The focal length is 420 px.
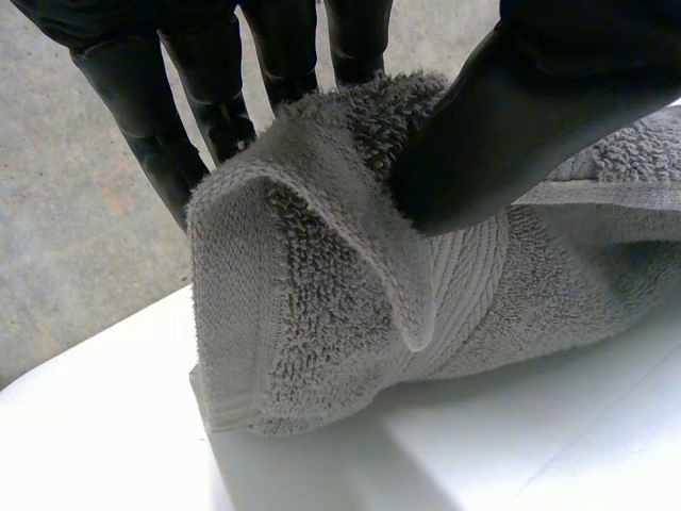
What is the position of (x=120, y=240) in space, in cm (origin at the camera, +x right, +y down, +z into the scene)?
(-30.9, -2.7, 58.1)

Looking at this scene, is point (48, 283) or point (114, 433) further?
point (48, 283)

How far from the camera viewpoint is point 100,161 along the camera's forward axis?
1.804 ft

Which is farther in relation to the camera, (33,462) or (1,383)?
(1,383)

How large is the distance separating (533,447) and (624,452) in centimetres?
3.4

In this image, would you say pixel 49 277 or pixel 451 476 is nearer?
pixel 451 476

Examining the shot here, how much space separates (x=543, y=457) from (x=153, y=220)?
564 mm

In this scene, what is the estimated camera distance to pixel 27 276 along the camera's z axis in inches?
21.36

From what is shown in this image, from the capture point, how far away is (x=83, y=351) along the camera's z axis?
0.544 meters

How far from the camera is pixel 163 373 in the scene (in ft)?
1.315

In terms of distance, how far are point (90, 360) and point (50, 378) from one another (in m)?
0.054

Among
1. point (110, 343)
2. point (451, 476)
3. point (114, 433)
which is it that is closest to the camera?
point (451, 476)

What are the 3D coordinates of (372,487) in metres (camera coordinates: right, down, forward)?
(0.015, 0.109, 0.198)

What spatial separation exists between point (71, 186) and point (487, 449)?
0.578 metres

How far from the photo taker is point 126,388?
40.4 centimetres

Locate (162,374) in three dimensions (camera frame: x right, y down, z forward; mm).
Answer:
(-172, 111, 399)

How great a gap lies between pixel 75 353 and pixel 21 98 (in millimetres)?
327

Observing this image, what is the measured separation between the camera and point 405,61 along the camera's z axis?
2.326 feet

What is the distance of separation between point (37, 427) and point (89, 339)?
0.199m

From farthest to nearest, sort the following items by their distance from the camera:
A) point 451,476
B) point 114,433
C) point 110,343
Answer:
point 110,343, point 114,433, point 451,476

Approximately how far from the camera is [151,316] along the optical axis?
0.565m

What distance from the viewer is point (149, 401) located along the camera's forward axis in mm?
360

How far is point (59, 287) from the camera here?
0.561 metres
